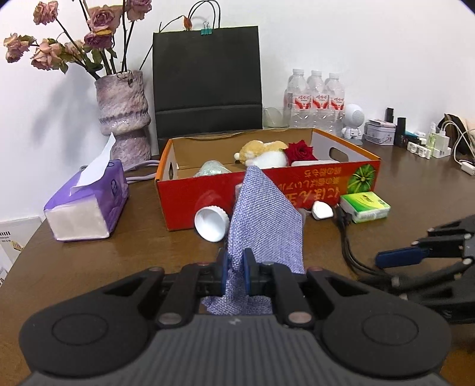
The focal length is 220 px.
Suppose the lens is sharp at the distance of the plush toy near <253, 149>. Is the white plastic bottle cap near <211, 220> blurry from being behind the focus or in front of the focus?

In front of the focus

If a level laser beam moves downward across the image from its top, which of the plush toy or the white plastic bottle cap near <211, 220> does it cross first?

The plush toy

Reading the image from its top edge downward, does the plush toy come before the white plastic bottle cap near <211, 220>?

Yes

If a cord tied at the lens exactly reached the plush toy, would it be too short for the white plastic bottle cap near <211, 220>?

No

